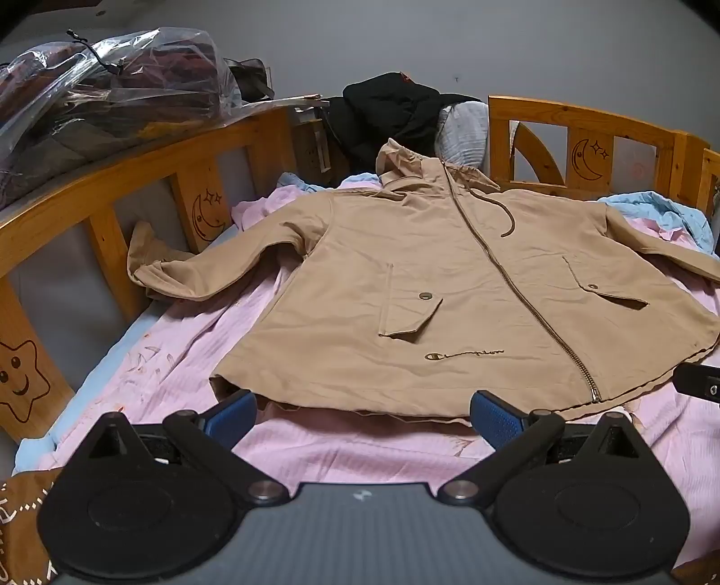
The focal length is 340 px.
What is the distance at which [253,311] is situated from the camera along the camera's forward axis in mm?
378

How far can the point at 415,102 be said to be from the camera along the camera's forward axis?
0.875 meters

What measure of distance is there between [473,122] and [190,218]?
36.25 inches

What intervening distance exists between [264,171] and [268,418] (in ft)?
2.183

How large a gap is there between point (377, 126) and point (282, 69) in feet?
5.810

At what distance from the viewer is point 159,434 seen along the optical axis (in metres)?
0.078

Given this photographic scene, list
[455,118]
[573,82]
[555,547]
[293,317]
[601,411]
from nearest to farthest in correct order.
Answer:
[555,547], [601,411], [293,317], [455,118], [573,82]

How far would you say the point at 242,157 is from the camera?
677mm

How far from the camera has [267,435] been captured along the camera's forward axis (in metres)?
0.246

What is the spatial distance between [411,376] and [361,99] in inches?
37.23

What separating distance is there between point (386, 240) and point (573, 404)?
36.0cm

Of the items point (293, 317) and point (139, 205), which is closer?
point (293, 317)

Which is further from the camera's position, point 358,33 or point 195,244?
point 358,33

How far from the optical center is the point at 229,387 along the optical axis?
0.256 metres

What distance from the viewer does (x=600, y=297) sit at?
0.363 m

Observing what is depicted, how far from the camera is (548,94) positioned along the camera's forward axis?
164.1 cm

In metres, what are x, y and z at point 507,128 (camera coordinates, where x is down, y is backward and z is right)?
(-0.409, -0.612, 0.319)

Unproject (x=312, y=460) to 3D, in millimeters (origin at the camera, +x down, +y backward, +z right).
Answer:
(103, -217, -36)

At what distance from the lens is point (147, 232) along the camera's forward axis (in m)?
0.454

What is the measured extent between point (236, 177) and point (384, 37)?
190.4 centimetres

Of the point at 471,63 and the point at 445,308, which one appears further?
the point at 471,63

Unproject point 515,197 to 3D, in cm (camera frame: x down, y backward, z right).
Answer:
(-23.2, -60.0, 30.5)

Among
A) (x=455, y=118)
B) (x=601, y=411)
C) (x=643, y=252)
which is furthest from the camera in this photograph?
(x=455, y=118)
